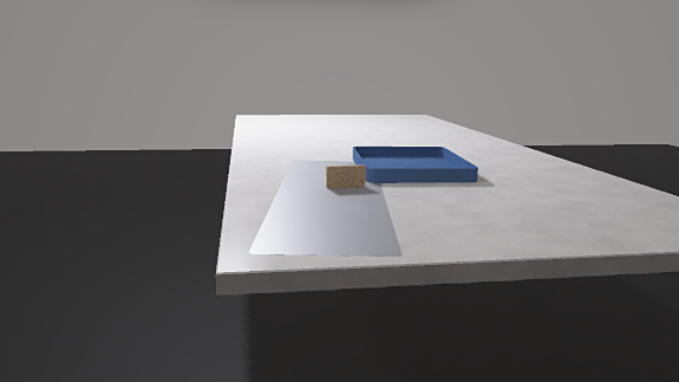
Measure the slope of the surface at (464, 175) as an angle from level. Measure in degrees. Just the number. 89
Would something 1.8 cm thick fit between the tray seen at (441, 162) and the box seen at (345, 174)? Yes.
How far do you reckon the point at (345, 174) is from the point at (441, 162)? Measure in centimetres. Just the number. 35.7
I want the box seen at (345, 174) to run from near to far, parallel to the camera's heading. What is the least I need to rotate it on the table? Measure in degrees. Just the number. 75
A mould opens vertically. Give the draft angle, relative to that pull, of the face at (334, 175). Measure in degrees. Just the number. 0
